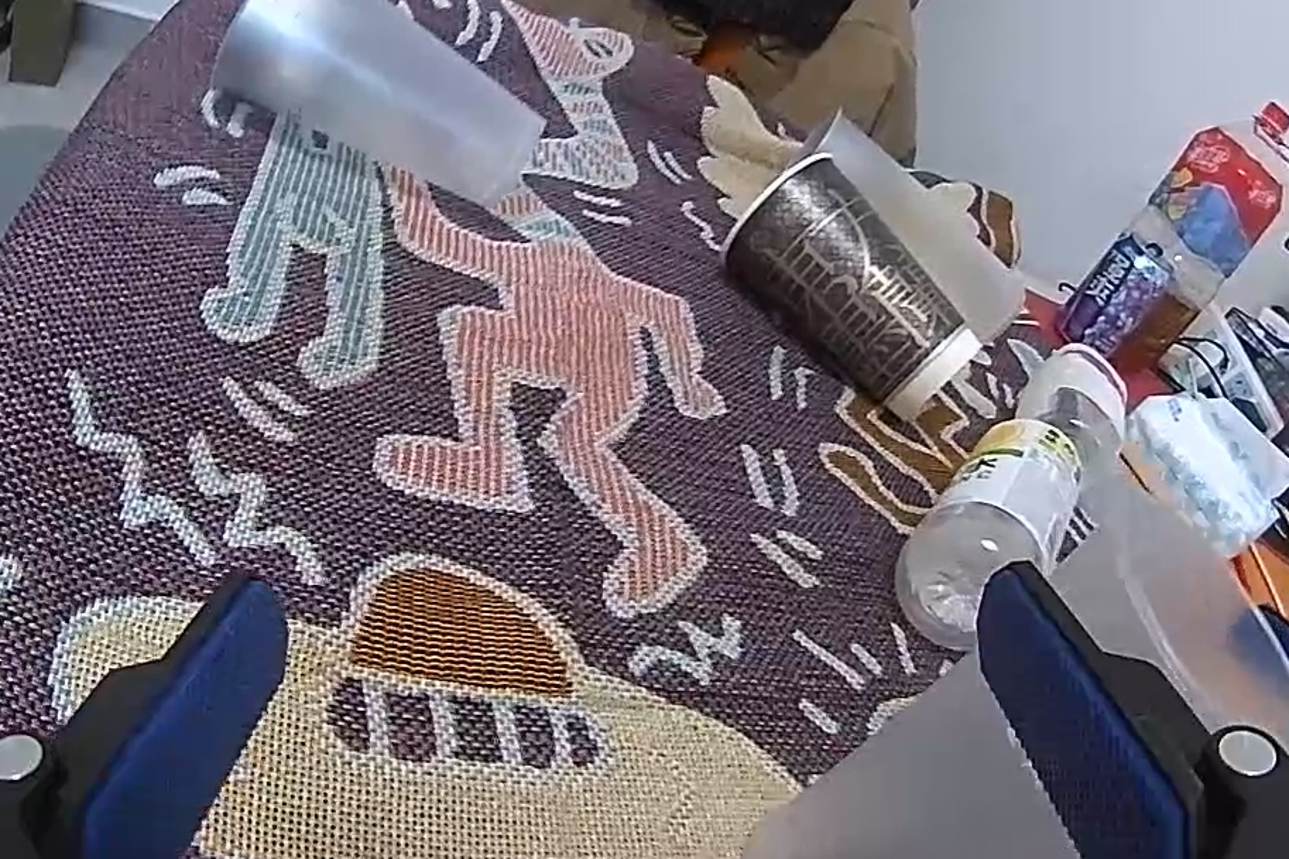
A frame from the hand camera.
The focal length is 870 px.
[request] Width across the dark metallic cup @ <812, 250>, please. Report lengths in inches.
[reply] about 2.9 in
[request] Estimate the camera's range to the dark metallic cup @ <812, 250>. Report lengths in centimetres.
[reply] about 44.6 cm
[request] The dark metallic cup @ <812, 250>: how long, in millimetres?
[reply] about 138 mm
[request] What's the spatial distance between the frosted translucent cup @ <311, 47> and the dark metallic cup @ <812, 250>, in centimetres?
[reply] about 27.0 cm
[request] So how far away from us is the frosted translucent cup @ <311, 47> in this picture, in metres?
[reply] about 0.367 m
